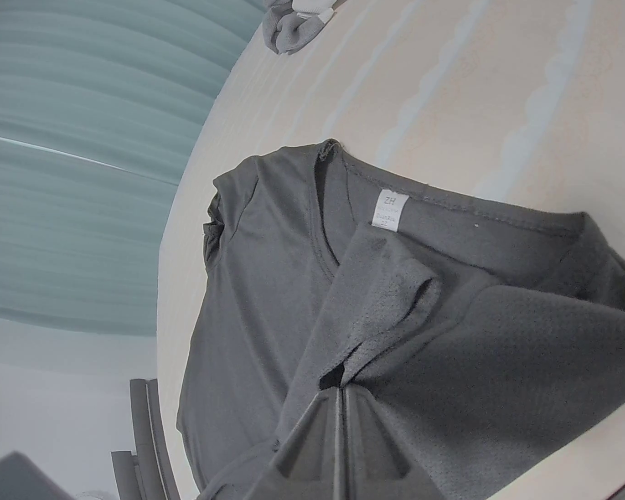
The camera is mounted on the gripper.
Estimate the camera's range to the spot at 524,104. Depth: 8 centimetres.
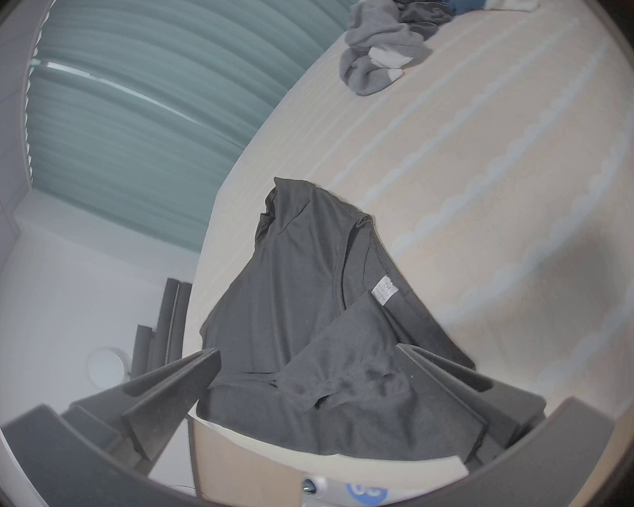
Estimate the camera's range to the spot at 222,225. Depth: 80 centimetres.
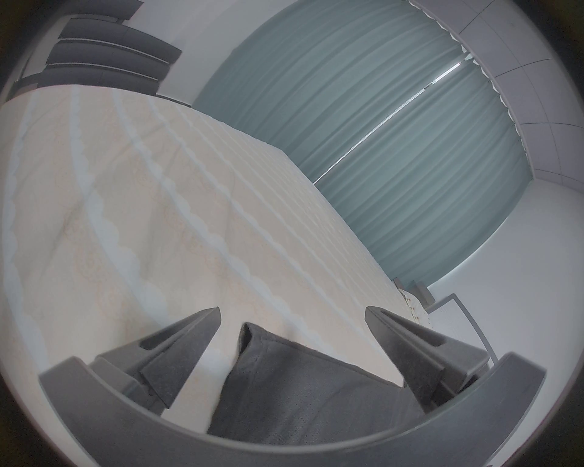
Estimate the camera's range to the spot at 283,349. Depth: 11 centimetres.
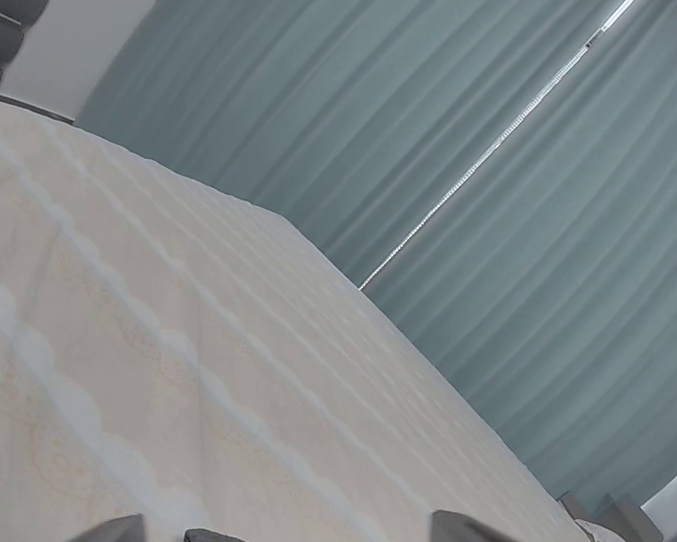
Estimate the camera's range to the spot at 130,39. Depth: 162 centimetres.
